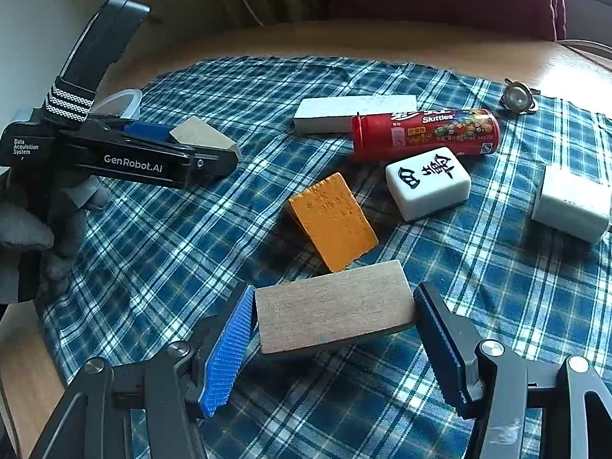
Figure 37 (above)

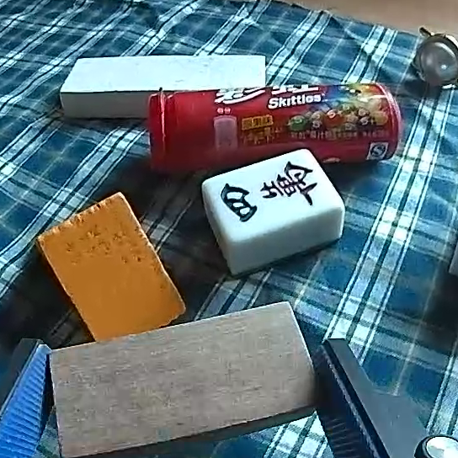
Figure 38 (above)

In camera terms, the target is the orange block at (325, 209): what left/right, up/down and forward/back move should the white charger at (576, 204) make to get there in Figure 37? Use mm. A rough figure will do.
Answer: 126mm to the left, 2mm down, 30mm forward
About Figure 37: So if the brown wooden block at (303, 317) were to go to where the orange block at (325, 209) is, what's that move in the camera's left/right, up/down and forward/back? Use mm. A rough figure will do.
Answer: 7mm to the right, 39mm up, 45mm forward
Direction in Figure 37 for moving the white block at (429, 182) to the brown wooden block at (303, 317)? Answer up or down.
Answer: Down
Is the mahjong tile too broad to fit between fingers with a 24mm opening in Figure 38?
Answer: Yes
